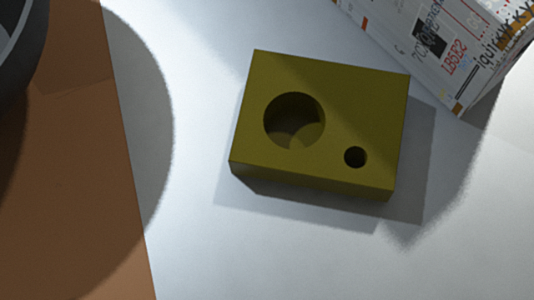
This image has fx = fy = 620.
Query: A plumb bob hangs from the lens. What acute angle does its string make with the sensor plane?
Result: About 71 deg.
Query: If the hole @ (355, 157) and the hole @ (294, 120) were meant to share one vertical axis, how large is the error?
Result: About 1.4 inches.
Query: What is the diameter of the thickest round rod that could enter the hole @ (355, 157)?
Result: About 0.5 inches.
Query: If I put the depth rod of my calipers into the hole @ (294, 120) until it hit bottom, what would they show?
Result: About 0.8 inches.
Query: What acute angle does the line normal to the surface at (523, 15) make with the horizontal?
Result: About 90 deg.
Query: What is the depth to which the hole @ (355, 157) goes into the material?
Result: About 0.8 inches.
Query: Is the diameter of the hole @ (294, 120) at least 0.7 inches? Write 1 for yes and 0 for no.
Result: 1
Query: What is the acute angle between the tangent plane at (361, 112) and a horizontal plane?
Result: About 0 deg.
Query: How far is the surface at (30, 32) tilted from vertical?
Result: About 5 deg.
